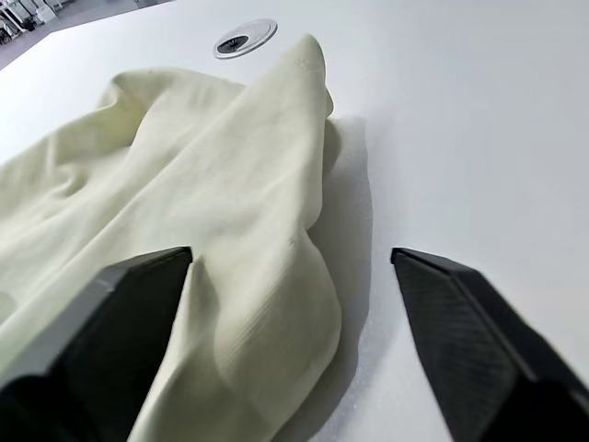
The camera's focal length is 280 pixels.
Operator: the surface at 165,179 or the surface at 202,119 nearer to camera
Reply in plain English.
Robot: Looking at the surface at 165,179 and the surface at 202,119, what sits nearer the lens is the surface at 165,179.
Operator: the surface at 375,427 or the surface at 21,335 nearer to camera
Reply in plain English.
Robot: Looking at the surface at 375,427 and the surface at 21,335, what sits nearer the lens is the surface at 375,427.
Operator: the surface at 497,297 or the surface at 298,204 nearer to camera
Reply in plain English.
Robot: Looking at the surface at 497,297 and the surface at 298,204, what sits nearer the lens is the surface at 497,297.
